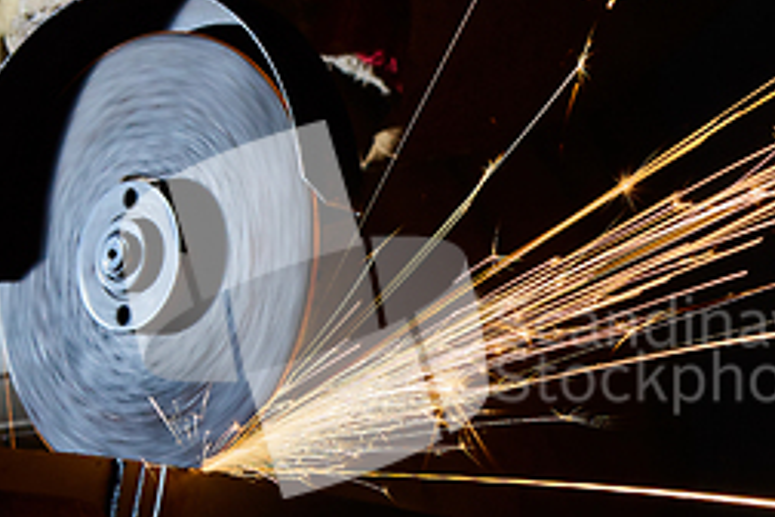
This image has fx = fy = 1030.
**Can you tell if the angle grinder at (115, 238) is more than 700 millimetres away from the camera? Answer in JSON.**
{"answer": false}

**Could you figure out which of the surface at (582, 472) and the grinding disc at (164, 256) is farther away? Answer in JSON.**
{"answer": "surface at (582, 472)"}

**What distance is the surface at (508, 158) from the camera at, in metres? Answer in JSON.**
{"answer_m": 0.70}

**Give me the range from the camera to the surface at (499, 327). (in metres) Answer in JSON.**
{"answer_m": 0.67}

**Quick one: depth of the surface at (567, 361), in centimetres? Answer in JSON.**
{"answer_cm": 70}

